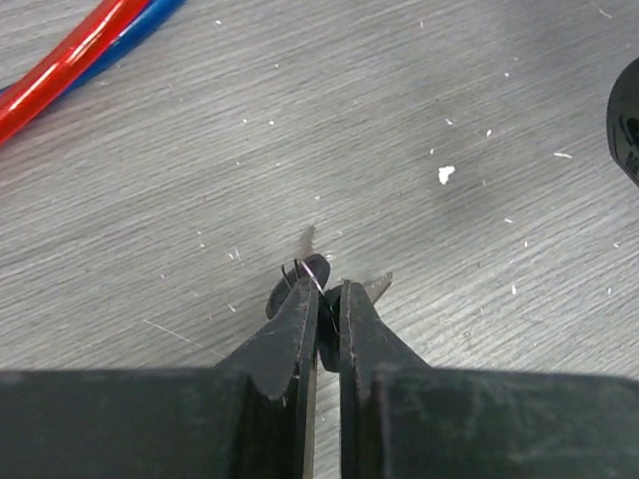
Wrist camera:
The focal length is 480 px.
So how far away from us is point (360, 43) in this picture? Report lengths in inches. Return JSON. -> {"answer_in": 9}
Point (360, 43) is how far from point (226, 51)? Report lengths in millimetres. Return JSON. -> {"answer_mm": 66}
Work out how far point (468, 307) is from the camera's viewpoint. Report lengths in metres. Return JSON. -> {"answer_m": 0.21}
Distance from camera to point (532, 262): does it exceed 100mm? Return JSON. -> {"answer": true}
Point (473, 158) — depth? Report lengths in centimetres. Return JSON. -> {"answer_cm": 23}
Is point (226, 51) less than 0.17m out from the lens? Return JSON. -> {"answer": false}
